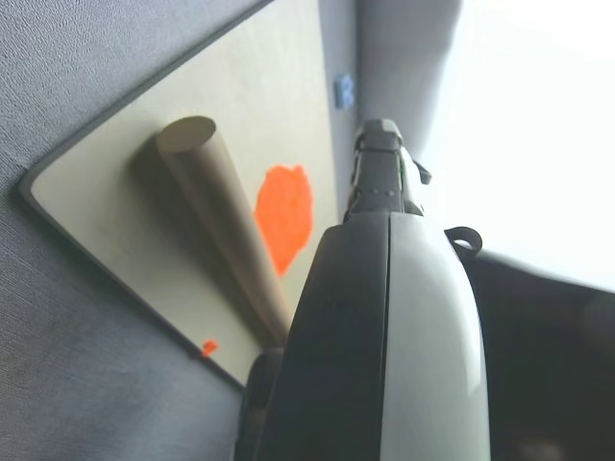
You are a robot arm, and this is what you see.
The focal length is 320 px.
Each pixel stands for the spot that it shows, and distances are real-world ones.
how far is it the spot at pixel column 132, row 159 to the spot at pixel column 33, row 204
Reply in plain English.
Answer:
Just about 3 cm.
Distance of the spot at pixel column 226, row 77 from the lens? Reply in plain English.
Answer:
The depth is 15 cm.
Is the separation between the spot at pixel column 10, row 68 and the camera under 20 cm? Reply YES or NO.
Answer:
YES
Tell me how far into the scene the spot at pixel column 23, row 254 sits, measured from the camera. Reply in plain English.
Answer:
Close to 9 cm.
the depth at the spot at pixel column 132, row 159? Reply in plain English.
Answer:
The spot at pixel column 132, row 159 sits about 12 cm away.
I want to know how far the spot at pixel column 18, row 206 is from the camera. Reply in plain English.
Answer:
9 cm.
